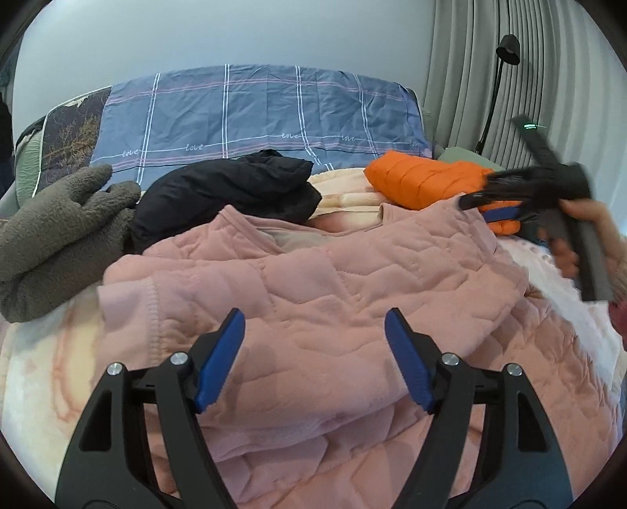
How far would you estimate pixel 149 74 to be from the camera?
26.00 inches

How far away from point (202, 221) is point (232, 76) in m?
0.887

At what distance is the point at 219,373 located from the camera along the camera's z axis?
0.075m

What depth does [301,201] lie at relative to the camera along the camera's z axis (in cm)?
31.8

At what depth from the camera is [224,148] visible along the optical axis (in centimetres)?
79.2

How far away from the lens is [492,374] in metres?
0.063

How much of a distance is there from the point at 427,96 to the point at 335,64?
2.417ft

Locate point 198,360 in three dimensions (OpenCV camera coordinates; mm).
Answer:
(-41, 40, 73)

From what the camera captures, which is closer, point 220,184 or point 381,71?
point 220,184

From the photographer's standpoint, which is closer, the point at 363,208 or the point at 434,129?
the point at 363,208

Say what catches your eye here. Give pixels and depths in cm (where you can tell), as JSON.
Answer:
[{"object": "blue checked quilt", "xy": [255, 114], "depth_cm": 82.2}, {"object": "black garment", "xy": [235, 184], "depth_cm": 26.4}, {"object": "bed", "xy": [47, 376]}, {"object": "grey fleece garment", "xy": [59, 239]}, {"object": "orange puffer jacket", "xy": [423, 180], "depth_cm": 41.4}, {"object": "black lamp", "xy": [508, 49]}]

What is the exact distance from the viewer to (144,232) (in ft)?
0.723

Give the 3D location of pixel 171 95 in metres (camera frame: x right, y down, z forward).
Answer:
(-0.573, -0.619, 0.690)

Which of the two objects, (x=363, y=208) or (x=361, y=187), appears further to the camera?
(x=361, y=187)

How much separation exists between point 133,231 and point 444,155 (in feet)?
4.608

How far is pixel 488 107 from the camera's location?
2.972 ft

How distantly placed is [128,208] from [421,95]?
5.667 ft

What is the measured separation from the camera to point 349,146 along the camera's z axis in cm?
93.9
